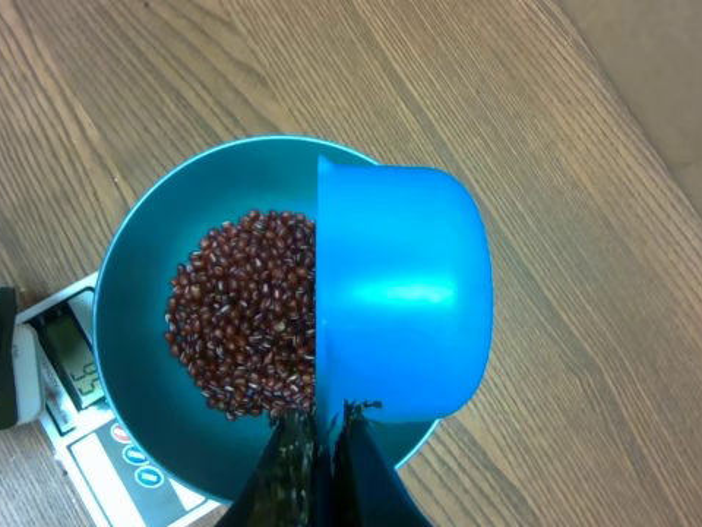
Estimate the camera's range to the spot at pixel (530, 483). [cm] I'd say 32.7 cm.
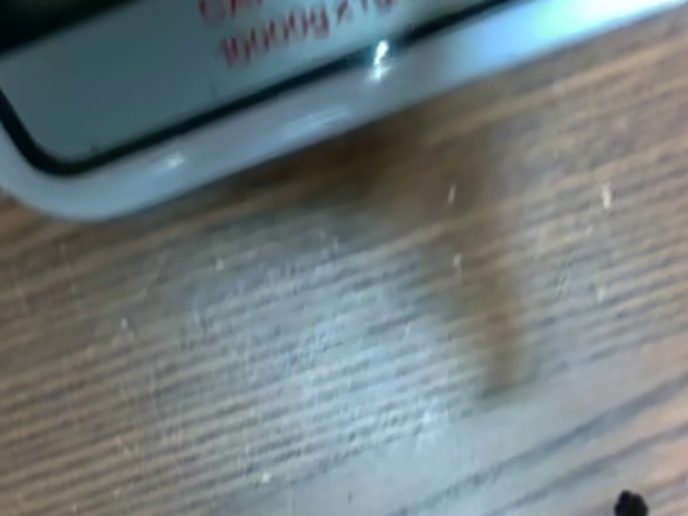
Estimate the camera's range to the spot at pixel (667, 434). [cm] I'd say 12.3 cm.
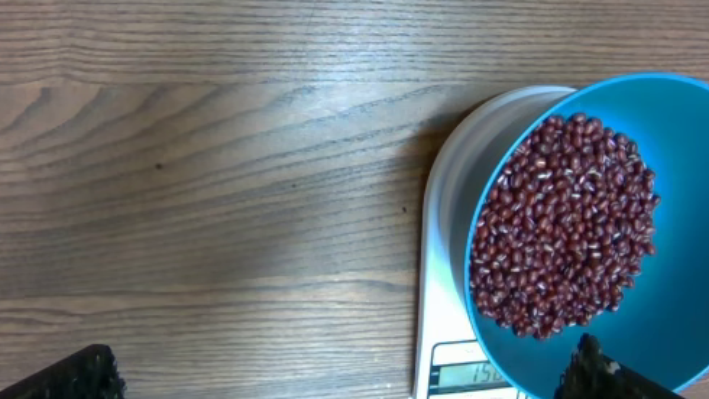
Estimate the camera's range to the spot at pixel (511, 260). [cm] I'd say 26.1 cm.
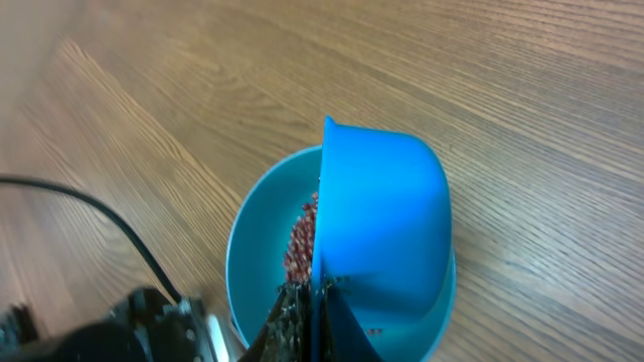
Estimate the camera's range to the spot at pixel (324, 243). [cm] I'd say 9.6 cm.
